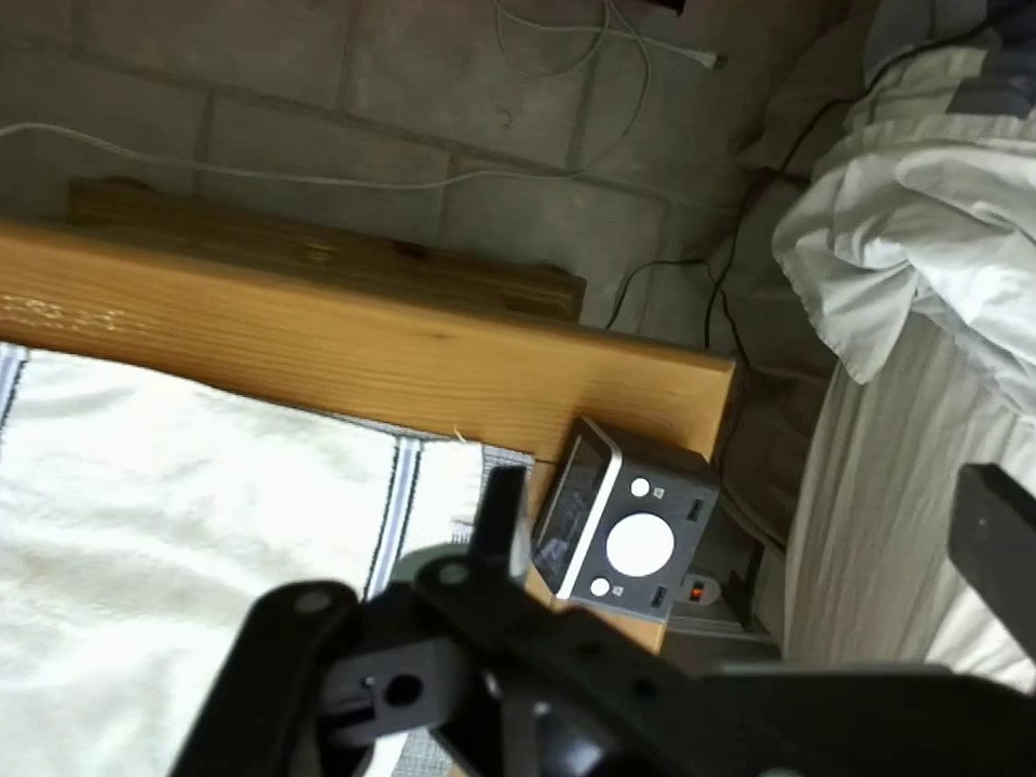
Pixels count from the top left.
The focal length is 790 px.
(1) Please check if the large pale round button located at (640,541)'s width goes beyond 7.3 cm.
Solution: No
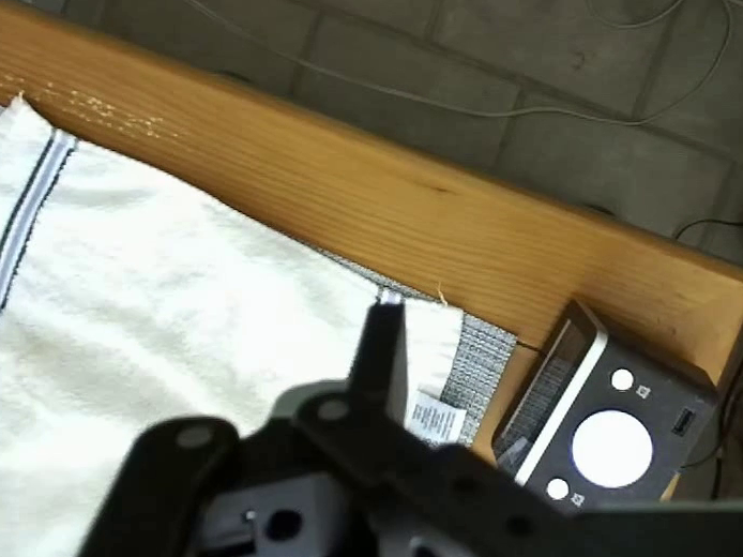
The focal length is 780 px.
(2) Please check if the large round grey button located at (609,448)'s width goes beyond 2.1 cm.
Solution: Yes
